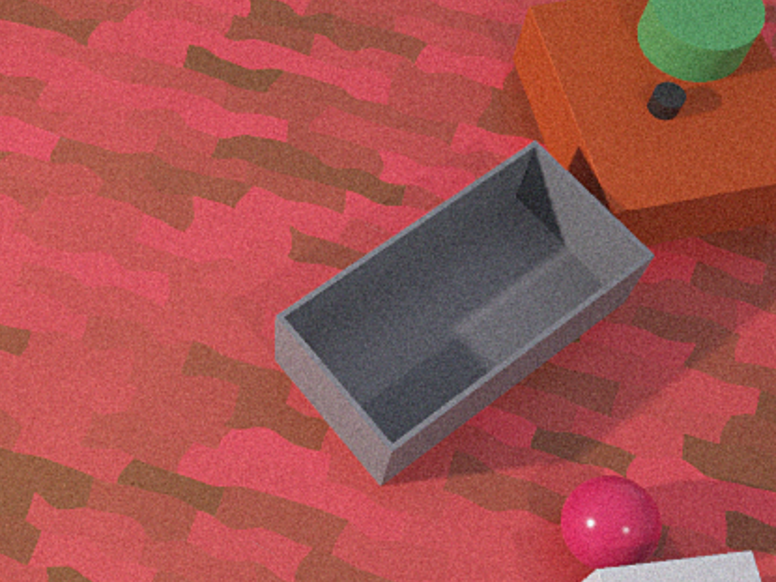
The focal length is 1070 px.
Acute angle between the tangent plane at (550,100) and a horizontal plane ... 90 degrees
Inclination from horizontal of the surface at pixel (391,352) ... 0 degrees
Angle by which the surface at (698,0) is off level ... 0 degrees
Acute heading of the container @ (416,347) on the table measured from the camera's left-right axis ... 40 degrees
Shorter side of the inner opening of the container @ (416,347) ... 7 centimetres
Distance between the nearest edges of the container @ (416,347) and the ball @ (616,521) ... 5 centimetres
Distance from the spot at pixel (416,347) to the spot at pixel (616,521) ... 12 centimetres
